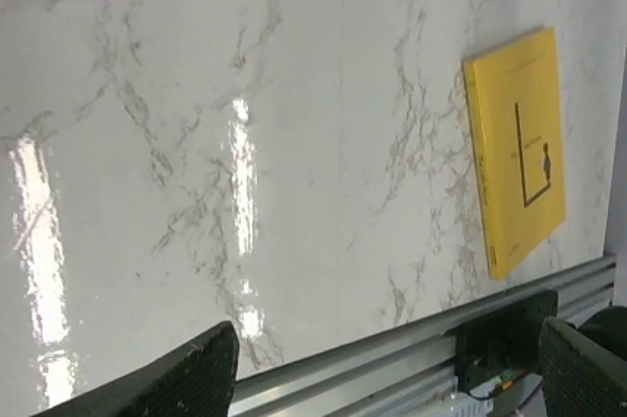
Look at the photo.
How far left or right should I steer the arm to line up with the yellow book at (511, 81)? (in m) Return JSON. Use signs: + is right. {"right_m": 0.113}
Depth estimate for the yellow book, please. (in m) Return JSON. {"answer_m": 0.527}
